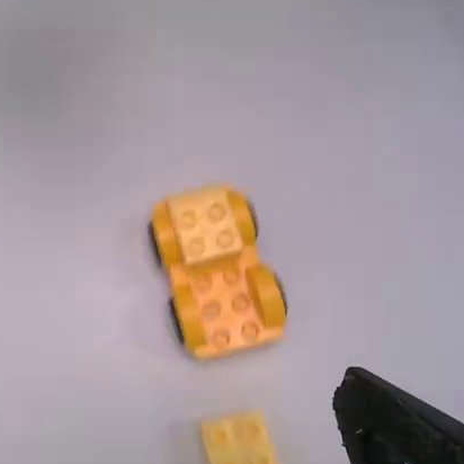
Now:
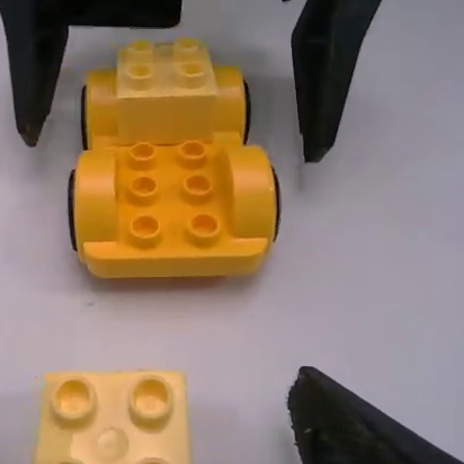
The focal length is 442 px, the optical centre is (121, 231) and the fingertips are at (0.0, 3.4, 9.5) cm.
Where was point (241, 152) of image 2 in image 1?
[261, 277]
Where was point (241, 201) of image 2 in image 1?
[266, 307]
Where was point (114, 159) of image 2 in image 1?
[191, 289]
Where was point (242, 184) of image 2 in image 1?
[265, 298]
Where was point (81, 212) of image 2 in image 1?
[187, 331]
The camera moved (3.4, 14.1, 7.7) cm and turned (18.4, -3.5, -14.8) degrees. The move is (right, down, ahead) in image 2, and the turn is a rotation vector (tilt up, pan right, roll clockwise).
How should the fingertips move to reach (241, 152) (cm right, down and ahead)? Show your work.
Same point in image 1: (261, 277)
Lens distortion: small
With the camera's turn undone = (261, 277) rotated by (-18.4, 3.5, 14.8) degrees = (270, 477)
Parallax in y = 477 - 152 = 325 px
Pixels from centre = 477 - 231 = 246 px
Depth = (focal length * move down - pixels from centre * move ahead) / parallax = (442 * 14.1 - 246 * 7.7) / 325 = (6232.2 - 1894.2) / 325 = 4338 / 325 = 13.3 cm
Right of the camera = (x - centre x) * depth / focal length = (241 - 121) * 13.3 / 442 = 3.6 cm
Down from the camera = (y - centre y) * depth / focal length = (152 - 231) * 13.3 / 442 = -2.4 cm
Offset = (right, down, depth) - fingertips = (3.6, -2.4, 13.3) - (0.0, 3.4, 9.5) = (3.6, -5.8, 3.8) cm
Between the fingers? no
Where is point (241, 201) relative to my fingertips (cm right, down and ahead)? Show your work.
Same point in image 1: (266, 307)
Lens distortion: small
With the camera's turn undone = (266, 307) rotated by (-18.4, 3.5, 14.8) degrees = (270, 516)
Parallax in y = 516 - 201 = 315 px
Pixels from centre = 516 - 231 = 285 px
Depth = (focal length * move down - pixels from centre * move ahead) / parallax = (442 * 14.1 - 285 * 7.7) / 315 = (6232.2 - 2194.5) / 315 = 4037.7 / 315 = 12.8 cm
Right of the camera = (x - centre x) * depth / focal length = (241 - 121) * 12.8 / 442 = 3.5 cm
Down from the camera = (y - centre y) * depth / focal length = (201 - 231) * 12.8 / 442 = -0.9 cm
Offset = (right, down, depth) - fingertips = (3.5, -0.9, 12.8) - (0.0, 3.4, 9.5) = (3.5, -4.3, 3.3) cm
Between the fingers? no
